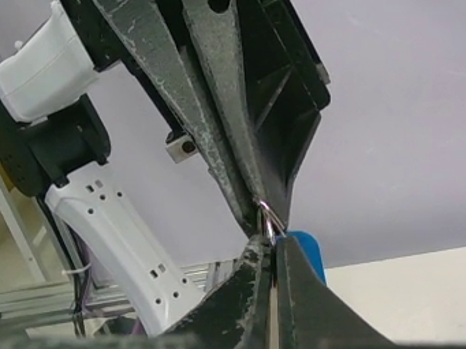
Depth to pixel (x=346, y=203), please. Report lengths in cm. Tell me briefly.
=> Looking through the camera, pixel (x=346, y=203) is about 81.7 cm away.
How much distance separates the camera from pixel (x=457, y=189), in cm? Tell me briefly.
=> The z-distance from the camera to pixel (x=457, y=189) is 79.3 cm.
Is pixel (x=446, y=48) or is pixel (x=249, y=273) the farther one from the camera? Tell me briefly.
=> Checking pixel (x=446, y=48) against pixel (x=249, y=273), the farther from the camera turns out to be pixel (x=446, y=48).
